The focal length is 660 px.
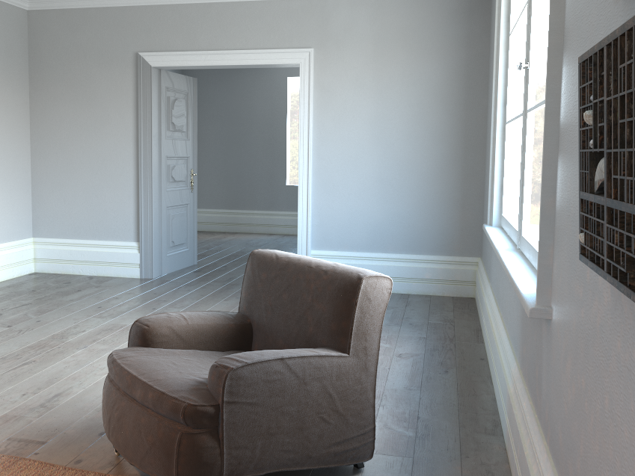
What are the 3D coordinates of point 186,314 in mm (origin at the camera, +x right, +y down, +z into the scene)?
(-565, 332, 2852)

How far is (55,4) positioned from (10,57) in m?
0.69

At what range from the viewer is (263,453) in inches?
89.8

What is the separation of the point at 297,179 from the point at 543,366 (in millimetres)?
10620

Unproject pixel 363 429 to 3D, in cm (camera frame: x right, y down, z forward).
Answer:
(17, 73, 257)

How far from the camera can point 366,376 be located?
2547 mm

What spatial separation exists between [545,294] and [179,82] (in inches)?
216

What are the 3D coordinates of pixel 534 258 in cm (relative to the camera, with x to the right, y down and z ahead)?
(90, 9, 279)

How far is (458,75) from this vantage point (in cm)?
577

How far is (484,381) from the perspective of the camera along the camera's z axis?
12.3 ft

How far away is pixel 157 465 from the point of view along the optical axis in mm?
2200

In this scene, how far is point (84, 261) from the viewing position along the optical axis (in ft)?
21.7

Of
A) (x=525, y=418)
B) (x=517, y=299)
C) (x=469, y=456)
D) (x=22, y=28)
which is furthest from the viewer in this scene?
(x=22, y=28)

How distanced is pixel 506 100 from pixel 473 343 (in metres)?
1.61

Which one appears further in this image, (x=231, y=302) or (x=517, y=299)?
(x=231, y=302)

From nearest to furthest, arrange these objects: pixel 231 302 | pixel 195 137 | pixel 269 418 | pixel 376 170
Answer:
pixel 269 418
pixel 231 302
pixel 376 170
pixel 195 137

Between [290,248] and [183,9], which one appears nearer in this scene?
[183,9]

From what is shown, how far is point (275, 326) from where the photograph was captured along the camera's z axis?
111 inches

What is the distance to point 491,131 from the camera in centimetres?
452

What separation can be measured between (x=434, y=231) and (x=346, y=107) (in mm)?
1361

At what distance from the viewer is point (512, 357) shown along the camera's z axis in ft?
9.94

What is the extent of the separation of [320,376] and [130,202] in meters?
4.58

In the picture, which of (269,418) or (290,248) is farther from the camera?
(290,248)
